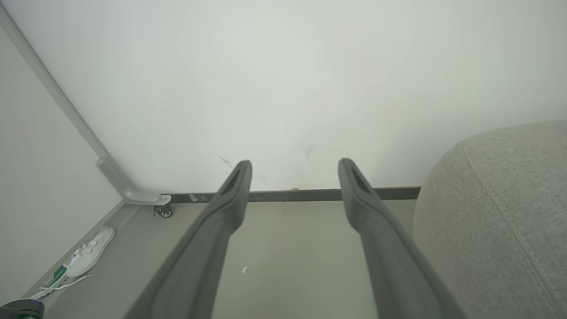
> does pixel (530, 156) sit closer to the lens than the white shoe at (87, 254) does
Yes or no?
Yes.
